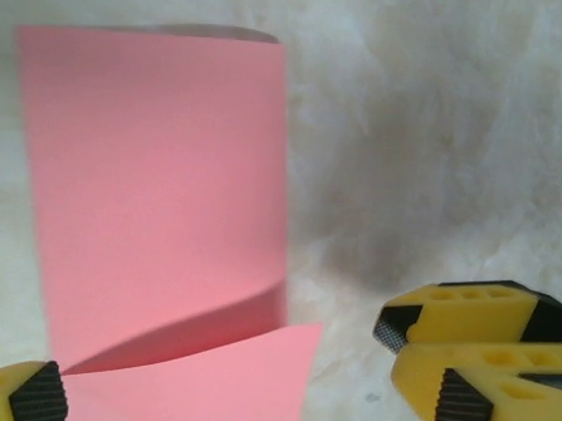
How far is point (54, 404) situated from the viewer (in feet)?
0.31

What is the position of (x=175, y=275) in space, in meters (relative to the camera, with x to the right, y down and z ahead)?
(-0.037, 0.023, 0.170)

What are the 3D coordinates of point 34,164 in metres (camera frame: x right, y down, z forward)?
(-0.068, -0.013, 0.131)

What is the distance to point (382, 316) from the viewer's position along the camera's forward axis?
0.20m

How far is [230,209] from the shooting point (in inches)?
7.27

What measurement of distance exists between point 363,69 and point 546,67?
0.24 meters

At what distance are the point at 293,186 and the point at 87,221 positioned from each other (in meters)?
0.09

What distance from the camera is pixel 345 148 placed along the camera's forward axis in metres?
0.23

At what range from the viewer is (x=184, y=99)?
16.3 cm

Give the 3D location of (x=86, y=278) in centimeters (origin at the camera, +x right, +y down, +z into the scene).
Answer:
(-5.9, 2.1, 14.6)

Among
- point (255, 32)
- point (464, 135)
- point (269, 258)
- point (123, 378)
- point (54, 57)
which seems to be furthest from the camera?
point (464, 135)

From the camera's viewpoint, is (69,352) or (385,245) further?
(385,245)

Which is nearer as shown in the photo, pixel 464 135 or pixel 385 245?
pixel 385 245

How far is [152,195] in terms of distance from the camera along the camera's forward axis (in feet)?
0.52

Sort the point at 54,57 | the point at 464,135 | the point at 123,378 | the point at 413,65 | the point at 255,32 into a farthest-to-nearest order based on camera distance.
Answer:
the point at 464,135 > the point at 413,65 > the point at 255,32 > the point at 123,378 > the point at 54,57

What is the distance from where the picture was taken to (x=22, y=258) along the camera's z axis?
0.13 meters

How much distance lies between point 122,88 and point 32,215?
4.6cm

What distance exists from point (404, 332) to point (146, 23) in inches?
5.90

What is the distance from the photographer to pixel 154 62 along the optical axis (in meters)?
0.15

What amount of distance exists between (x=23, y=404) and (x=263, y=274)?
127 millimetres

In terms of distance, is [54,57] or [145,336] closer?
[54,57]

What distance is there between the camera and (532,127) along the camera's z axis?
395 millimetres

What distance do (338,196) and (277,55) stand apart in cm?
7.2
